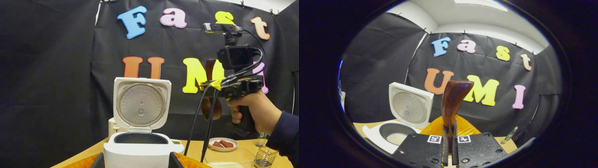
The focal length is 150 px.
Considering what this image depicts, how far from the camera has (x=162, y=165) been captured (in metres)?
0.323

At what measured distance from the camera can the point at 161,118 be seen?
583 mm

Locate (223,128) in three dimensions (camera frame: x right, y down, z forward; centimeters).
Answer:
(57.9, 37.9, 96.7)

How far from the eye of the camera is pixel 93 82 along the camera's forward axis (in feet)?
3.644

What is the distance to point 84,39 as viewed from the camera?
104.5 cm

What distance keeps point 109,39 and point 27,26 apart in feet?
2.313

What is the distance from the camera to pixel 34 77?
67.8 centimetres

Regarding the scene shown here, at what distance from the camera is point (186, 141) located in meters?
0.856

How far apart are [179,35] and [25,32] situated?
3.714ft

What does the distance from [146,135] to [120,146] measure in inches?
7.98

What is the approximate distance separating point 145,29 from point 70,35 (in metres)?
0.615

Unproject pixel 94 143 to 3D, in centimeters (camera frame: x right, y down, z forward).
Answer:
(-47.1, 57.7, 108.5)

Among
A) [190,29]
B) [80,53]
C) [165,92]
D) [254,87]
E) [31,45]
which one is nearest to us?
[254,87]

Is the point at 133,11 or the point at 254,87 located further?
the point at 133,11

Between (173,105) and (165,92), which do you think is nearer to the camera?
(165,92)

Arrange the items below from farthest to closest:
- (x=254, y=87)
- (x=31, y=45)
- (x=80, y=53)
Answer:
1. (x=80, y=53)
2. (x=31, y=45)
3. (x=254, y=87)

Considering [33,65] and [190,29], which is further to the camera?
[190,29]

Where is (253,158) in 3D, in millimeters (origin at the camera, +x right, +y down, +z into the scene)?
(554, 426, 512)

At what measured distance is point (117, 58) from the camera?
3.751 feet

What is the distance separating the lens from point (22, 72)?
1.966 ft

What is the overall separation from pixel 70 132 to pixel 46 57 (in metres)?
0.629

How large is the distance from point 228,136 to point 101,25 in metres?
1.529

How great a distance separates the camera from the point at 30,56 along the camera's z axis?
642 millimetres
